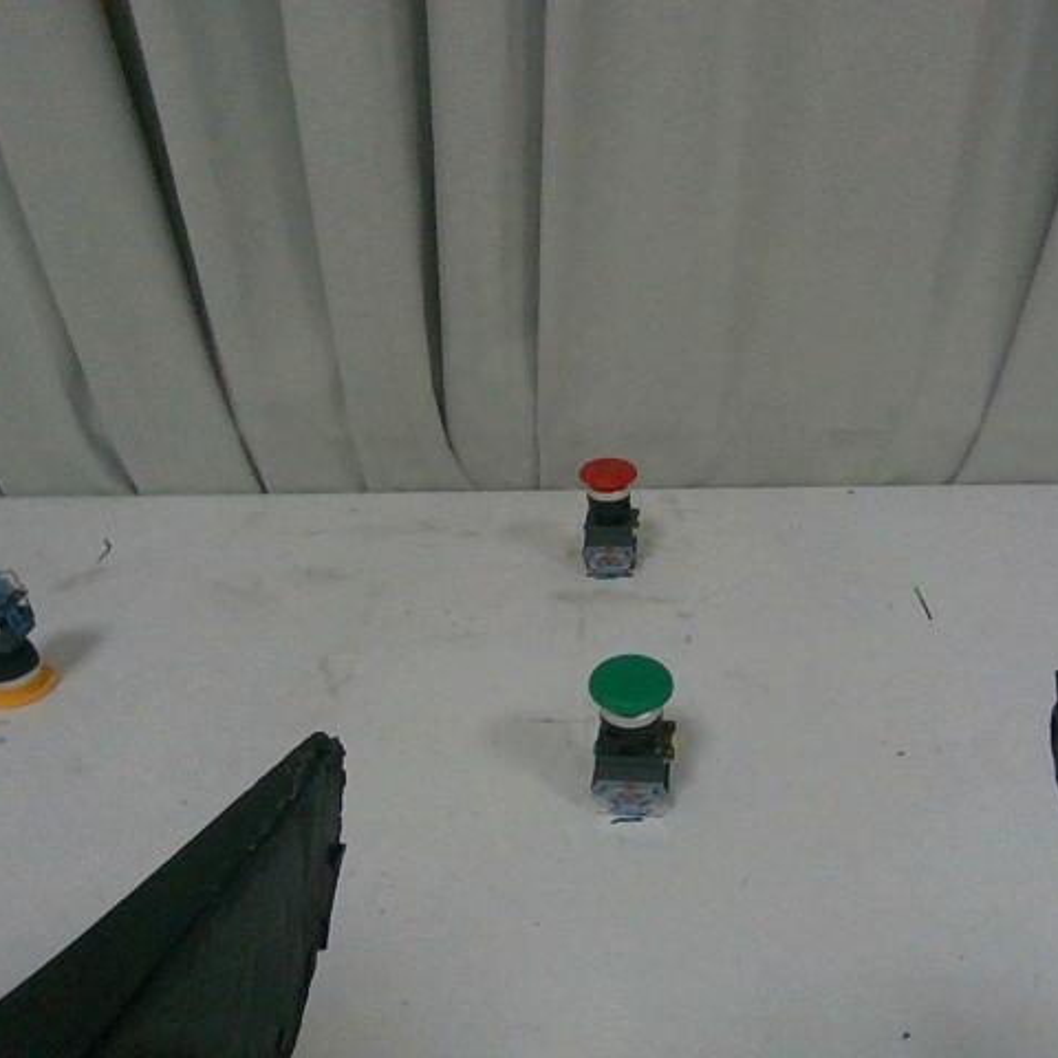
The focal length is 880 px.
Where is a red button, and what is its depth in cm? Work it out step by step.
Position in the image: (605, 474)
Edges: (580, 476), (635, 476)
Apparent span = 635 − 580 = 55 px
Physical span ≈ 3.6 cm
Distance from the camera = focal length × physical span / apparent span = 880 × 3.6 / 55 = 57.6 cm
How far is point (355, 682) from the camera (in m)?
0.521
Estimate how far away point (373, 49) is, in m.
0.519
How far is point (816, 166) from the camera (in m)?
0.560
